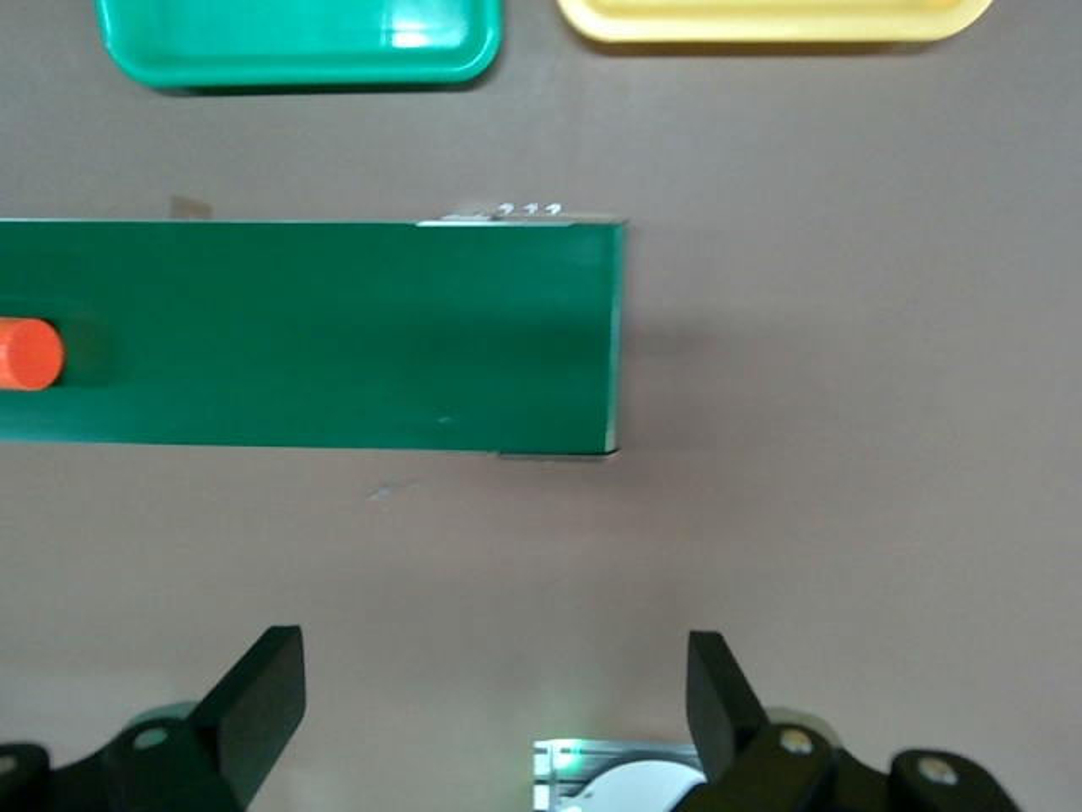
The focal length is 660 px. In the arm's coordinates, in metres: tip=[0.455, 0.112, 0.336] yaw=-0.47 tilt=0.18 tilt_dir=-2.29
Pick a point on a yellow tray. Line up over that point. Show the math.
Yellow tray: pixel (678, 26)
Where the gripper would land: (542, 379)
Gap right in the image ≈ 0.086 m
Gap up in the image ≈ 0.214 m
Image right, in the arm's axes = (cos(yaw), sin(yaw)) = (cos(-0.47), sin(-0.47)) = (0.892, -0.453)
Image up, in the arm's axes = (-sin(yaw), cos(yaw)) = (0.453, 0.892)
Move = gap right × image right + gap up × image up = 0.086 × (0.892, -0.453) + 0.214 × (0.453, 0.892) = (0.174, 0.152) m
Goal = tip + move = (0.455, 0.112) + (0.174, 0.152) = (0.629, 0.264) m
Distance to move = √(0.174² + 0.152²) = 0.231 m
Lined up already (within 0.02 m)? 0.231 ≥ 0.02, so no
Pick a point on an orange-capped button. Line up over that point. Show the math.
Orange-capped button: pixel (31, 347)
Where the gripper would land: (542, 379)
Gap right in the image ≈ -0.319 m
Gap up in the image ≈ 0.029 m
Image right, in the arm's axes = (cos(yaw), sin(yaw)) = (cos(-0.47), sin(-0.47)) = (0.892, -0.453)
Image up, in the arm's axes = (-sin(yaw), cos(yaw)) = (0.453, 0.892)
Move = gap right × image right + gap up × image up = -0.319 × (0.892, -0.453) + 0.029 × (0.453, 0.892) = (-0.271, 0.170) m
Goal = tip + move = (0.455, 0.112) + (-0.271, 0.170) = (0.184, 0.282) m
Distance to move = √((-0.271)² + 0.170²) = 0.320 m
Lined up already (within 0.02 m)? 0.320 ≥ 0.02, so no
